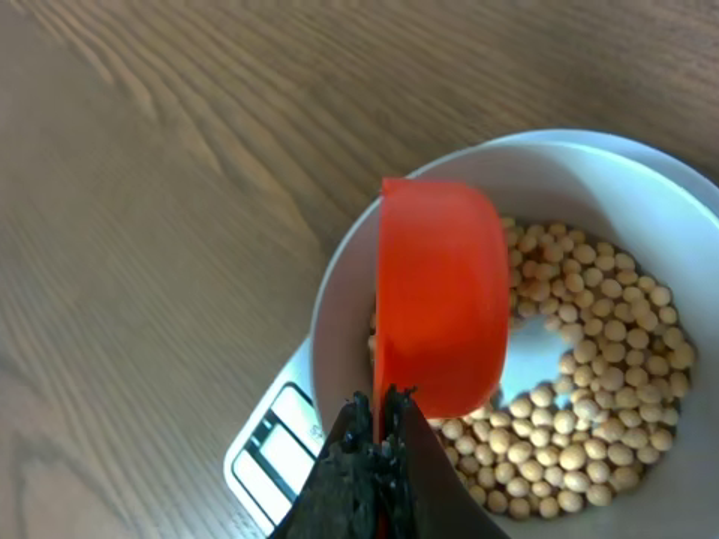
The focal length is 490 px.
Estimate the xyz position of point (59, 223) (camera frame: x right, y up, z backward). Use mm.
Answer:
(-209, 32, -338)

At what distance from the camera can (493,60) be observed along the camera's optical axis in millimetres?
242

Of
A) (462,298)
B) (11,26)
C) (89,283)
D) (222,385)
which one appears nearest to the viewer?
(462,298)

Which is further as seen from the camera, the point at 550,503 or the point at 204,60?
the point at 204,60

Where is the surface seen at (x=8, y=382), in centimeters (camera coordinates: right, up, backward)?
(-23.2, -7.5, -32.2)

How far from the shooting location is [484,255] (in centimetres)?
10.7

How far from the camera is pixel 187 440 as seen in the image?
0.851ft

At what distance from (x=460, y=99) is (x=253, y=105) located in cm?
12.7

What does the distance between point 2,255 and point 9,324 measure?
0.056m

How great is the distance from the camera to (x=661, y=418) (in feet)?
0.461

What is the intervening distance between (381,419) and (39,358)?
0.311 metres

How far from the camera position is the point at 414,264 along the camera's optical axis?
0.342 ft

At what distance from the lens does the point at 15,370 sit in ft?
1.054

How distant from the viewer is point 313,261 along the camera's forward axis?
0.837 ft

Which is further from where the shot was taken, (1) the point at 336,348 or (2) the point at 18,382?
(2) the point at 18,382

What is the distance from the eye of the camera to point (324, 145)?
0.882 ft

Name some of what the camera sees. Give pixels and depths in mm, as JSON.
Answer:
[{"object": "red scoop", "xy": [445, 292], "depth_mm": 104}]

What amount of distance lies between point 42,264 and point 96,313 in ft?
0.225
